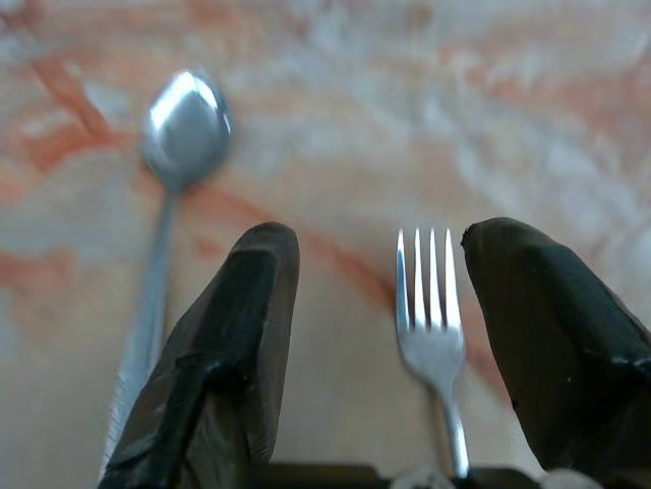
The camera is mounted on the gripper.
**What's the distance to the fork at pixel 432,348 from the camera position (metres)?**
The fork at pixel 432,348 has a depth from the camera of 0.130 metres.

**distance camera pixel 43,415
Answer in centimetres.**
Pixel 43,415 sits 11.3 centimetres from the camera.

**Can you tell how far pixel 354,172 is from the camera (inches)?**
The distance between the lens and pixel 354,172 is 7.1 inches.

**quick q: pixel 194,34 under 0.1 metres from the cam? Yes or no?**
No

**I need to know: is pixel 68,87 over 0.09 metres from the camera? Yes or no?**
Yes

